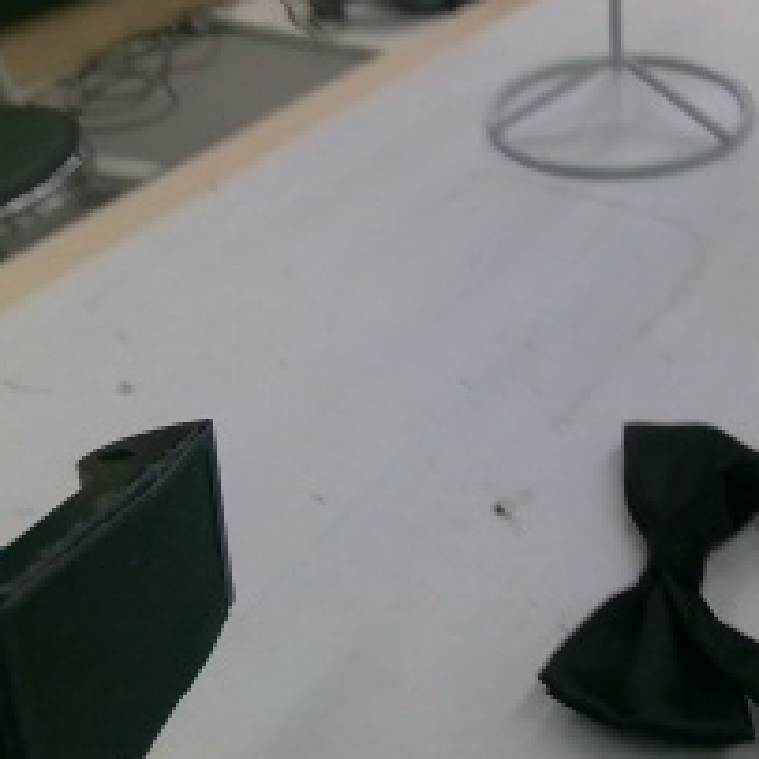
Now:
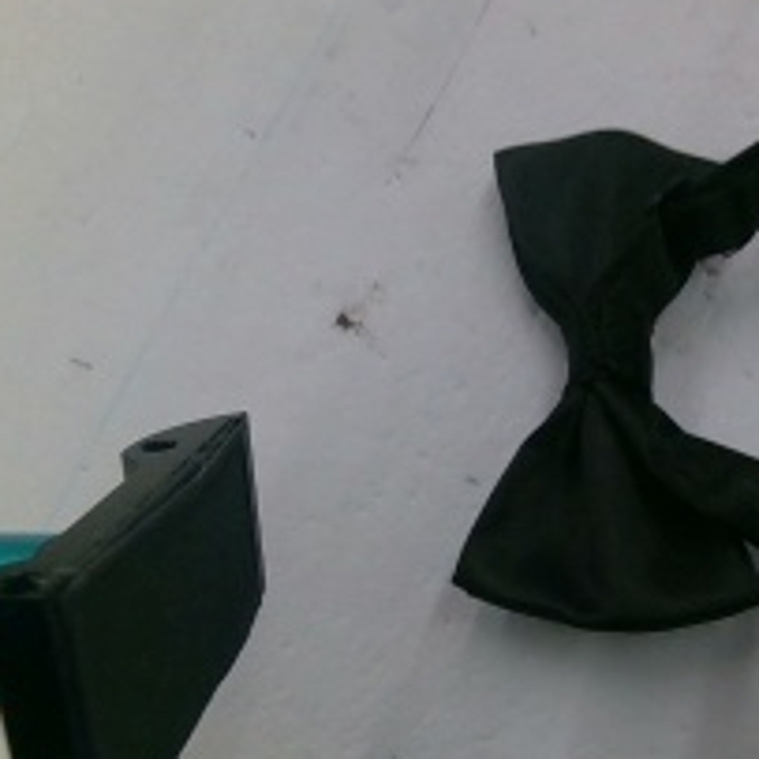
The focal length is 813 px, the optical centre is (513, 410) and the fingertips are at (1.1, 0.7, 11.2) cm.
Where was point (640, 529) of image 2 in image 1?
[674, 670]
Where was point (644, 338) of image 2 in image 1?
[702, 554]
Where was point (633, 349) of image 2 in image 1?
[692, 557]
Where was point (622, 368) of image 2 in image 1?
[682, 566]
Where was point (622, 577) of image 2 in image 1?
[655, 698]
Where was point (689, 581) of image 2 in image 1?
[702, 711]
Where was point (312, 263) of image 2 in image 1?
[486, 470]
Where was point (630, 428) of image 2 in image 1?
[680, 607]
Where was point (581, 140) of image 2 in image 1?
[684, 428]
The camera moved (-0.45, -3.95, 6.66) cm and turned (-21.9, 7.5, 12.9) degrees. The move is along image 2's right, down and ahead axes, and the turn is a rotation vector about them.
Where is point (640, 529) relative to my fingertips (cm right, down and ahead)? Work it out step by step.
In image 1: (674, 670)
Lens distortion: small
Corrected for the turn = (674, 670) rotated by (21.9, -7.5, -12.9) degrees = (578, 323)
Disparity in y = 323 - 529 = -206 px
Pixels from centre = 323 - 410 = -87 px
Depth = (focal length * move down - pixels from centre * move ahead) / disparity = (813 * (-3.95) - (-87) * 6.66) / (-206) = (-3211.35 - (-579.42)) / (-206) = -2631.93 / (-206) = 12.8 cm
Right of the camera = (x - centre x) * depth / focal length = (640 - 513) * 12.8 / 813 = 2.0 cm
Down from the camera = (y - centre y) * depth / focal length = (529 - 410) * 12.8 / 813 = 1.9 cm
Offset = (right, down, depth) - fingertips = (2.0, 1.9, 12.8) - (1.1, 0.7, 11.2) = (0.9, 1.2, 1.6) cm
Would closing now pinch that exact spot? maybe
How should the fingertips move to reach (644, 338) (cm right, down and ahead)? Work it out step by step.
In image 1: (702, 554)
Lens distortion: small
Corrected for the turn = (702, 554) rotated by (21.9, -7.5, -12.9) degrees = (586, 208)
Disparity in y = 208 - 338 = -130 px
Pixels from centre = 208 - 410 = -202 px
Depth = (focal length * move down - pixels from centre * move ahead) / disparity = (813 * (-3.95) - (-202) * 6.66) / (-130) = (-3211.35 - (-1345.32)) / (-130) = -1866.03 / (-130) = 14.4 cm
Right of the camera = (x - centre x) * depth / focal length = (644 - 513) * 14.4 / 813 = 2.3 cm
Down from the camera = (y - centre y) * depth / focal length = (338 - 410) * 14.4 / 813 = -1.3 cm
Offset = (right, down, depth) - fingertips = (2.3, -1.3, 14.4) - (1.1, 0.7, 11.2) = (1.2, -2.0, 3.2) cm
Would closing now pinch that exact spot? no
